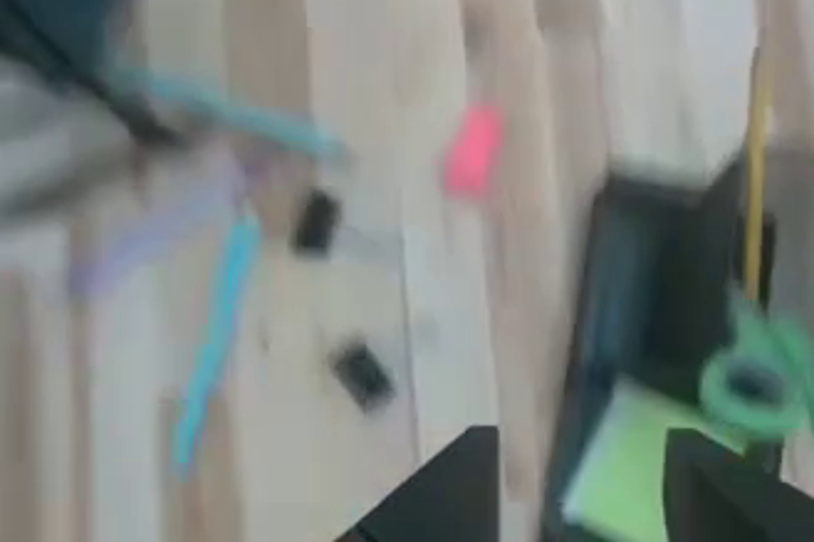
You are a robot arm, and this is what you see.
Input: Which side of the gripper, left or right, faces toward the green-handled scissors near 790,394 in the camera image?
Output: right
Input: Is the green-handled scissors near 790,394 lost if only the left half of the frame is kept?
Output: yes
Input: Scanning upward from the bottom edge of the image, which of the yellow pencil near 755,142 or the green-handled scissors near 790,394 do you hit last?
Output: the yellow pencil
